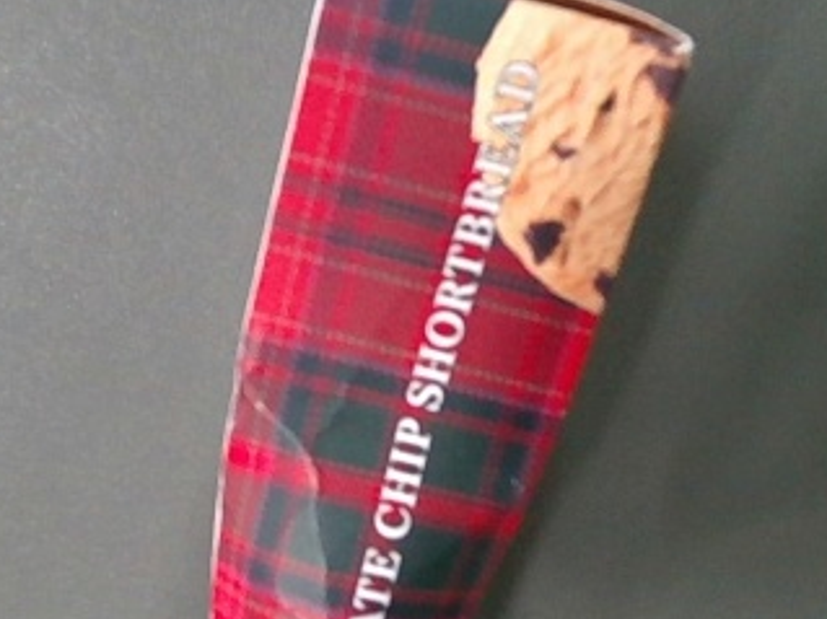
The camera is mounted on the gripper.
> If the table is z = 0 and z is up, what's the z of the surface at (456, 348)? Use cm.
approximately 8.7 centimetres
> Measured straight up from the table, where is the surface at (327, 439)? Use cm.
approximately 8.8 centimetres
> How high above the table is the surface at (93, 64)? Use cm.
approximately 0.0 centimetres
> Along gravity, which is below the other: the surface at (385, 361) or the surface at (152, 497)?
the surface at (152, 497)
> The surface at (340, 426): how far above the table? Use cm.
approximately 8.8 centimetres
